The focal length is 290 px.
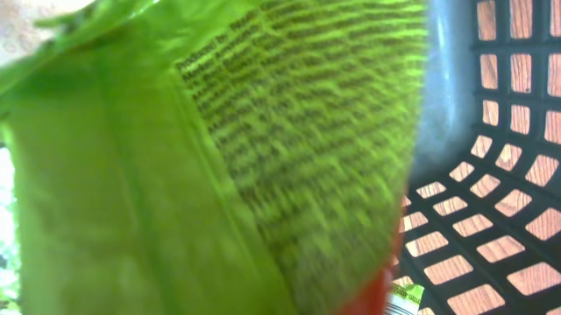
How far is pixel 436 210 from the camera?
209 millimetres

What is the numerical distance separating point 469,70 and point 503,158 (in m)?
0.07

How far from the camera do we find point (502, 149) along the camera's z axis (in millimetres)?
214

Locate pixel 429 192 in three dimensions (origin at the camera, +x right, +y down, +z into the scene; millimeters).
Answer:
(116, 28, 225)

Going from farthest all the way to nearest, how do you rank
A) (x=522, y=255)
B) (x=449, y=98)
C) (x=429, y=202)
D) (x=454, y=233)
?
(x=449, y=98) → (x=429, y=202) → (x=454, y=233) → (x=522, y=255)

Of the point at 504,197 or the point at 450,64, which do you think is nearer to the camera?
the point at 504,197

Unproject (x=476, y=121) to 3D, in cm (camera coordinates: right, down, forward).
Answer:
(15.9, -3.0, 23.2)

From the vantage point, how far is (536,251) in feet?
0.53

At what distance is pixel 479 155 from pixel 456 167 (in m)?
0.02

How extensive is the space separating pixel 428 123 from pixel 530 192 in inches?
3.40

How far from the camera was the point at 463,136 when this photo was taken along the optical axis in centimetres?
24.0

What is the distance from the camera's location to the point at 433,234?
195 millimetres

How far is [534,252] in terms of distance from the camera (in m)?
0.16

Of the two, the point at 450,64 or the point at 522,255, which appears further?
the point at 450,64

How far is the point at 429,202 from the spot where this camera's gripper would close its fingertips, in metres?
0.17

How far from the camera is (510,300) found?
149 millimetres

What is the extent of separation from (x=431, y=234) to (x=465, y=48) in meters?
0.15

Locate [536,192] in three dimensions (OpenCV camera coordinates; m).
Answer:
(0.167, 0.023, 0.186)

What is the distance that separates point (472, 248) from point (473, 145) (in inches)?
3.74

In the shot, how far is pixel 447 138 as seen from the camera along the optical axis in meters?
0.24

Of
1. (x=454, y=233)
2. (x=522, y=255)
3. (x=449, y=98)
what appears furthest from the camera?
(x=449, y=98)

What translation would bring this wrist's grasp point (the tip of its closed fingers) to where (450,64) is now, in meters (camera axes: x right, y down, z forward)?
(0.138, -0.110, 0.135)

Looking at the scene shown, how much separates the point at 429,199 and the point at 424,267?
0.06 m

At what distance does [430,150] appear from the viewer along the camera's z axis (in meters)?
0.25

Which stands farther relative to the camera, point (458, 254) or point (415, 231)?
point (415, 231)

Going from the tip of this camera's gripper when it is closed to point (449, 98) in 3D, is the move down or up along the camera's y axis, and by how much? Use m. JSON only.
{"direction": "up", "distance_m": 0.084}
